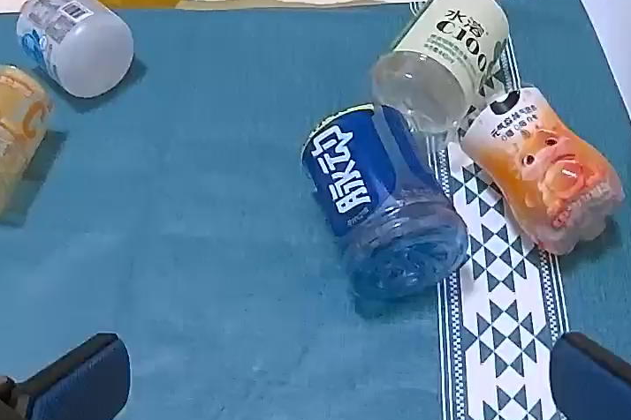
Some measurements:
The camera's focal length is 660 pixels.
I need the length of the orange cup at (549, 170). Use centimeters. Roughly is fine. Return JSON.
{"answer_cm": 9}

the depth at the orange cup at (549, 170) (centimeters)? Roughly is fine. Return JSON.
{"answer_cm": 33}

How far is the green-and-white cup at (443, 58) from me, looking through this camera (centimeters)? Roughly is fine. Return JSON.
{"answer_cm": 37}

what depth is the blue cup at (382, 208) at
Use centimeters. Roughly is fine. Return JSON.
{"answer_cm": 30}

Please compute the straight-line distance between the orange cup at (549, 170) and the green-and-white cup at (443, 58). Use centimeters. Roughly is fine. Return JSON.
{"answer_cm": 9}

